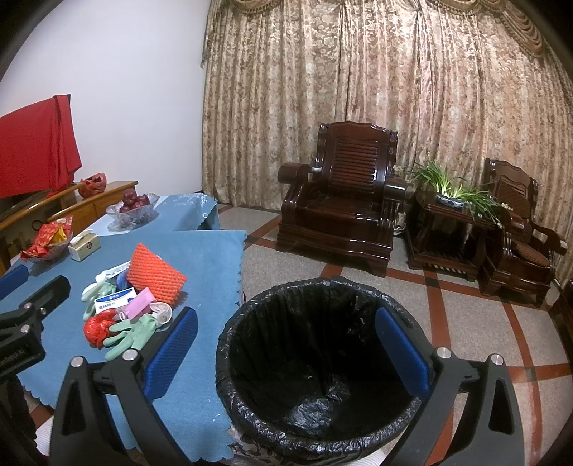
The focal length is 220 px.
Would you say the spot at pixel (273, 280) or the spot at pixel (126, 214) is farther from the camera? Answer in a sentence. The spot at pixel (273, 280) is more distant.
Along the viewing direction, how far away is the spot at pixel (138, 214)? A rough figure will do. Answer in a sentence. The camera is 76 cm from the spot at pixel (138, 214).
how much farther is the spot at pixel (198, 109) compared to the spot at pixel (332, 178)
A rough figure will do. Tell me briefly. By about 44 cm.
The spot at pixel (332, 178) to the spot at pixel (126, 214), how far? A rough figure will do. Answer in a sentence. It comes to 160 cm.
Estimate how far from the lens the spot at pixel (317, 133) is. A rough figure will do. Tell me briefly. Roughly 194 cm from the viewpoint.
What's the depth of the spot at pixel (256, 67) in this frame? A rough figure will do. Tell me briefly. Somewhere near 187 cm.
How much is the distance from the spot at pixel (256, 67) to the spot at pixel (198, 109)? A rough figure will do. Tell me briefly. About 92 cm apart.
